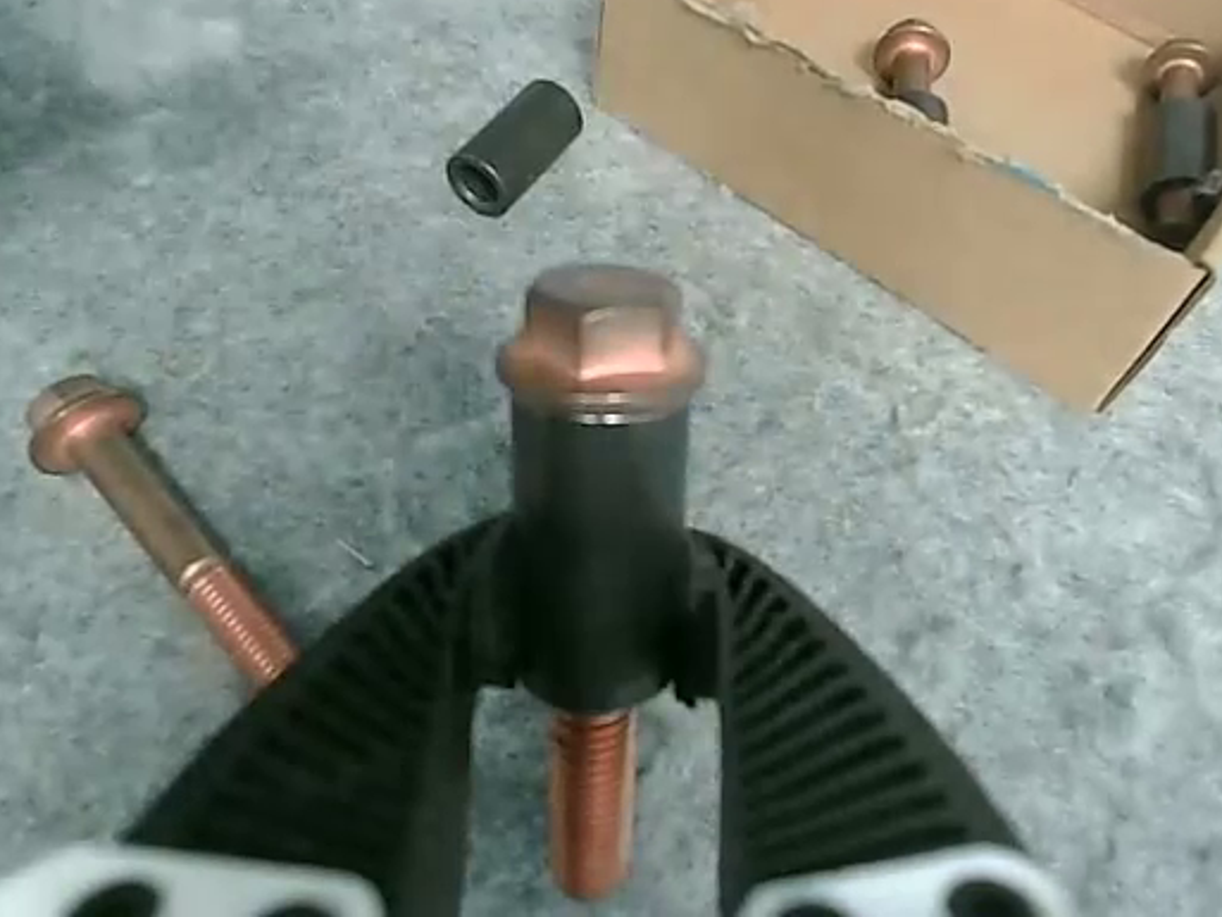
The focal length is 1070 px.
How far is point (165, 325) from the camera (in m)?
0.223
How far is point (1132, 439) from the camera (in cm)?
23.9
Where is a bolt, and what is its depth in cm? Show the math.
Pixel: (82, 418)
Endpoints: (44, 391), (280, 624)
Size in the image = sqrt((280 - 44)^2 + (624 - 391)^2) = 332 px
Physical size ≈ 6.2 cm
Depth = focal length * physical size / size in the image = 1070 * 6.2 / 332 = 20.0 cm
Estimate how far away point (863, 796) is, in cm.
8.6
